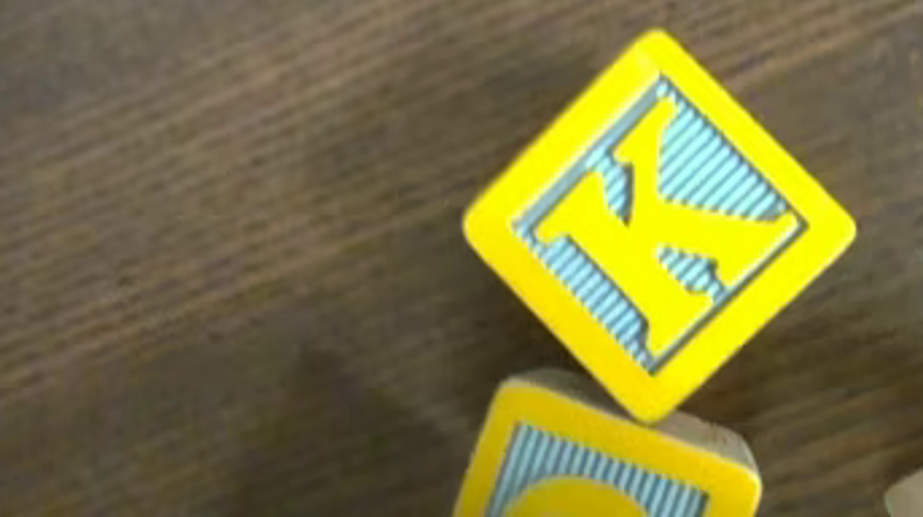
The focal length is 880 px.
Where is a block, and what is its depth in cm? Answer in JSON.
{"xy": [657, 224], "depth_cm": 9.1}
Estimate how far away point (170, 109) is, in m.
0.134
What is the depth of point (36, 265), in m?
0.138
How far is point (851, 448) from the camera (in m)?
0.119
